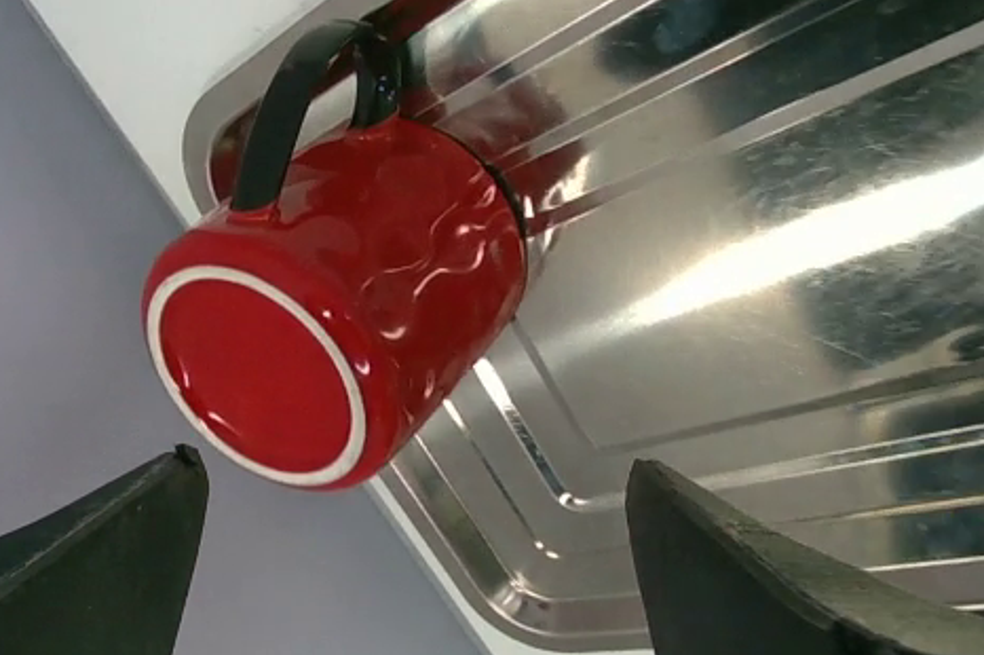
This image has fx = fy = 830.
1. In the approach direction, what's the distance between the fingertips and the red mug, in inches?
~2.1 inches
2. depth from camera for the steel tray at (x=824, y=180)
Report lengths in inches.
~8.4 inches
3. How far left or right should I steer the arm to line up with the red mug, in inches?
left: 0.8 inches
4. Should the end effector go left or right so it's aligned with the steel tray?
right
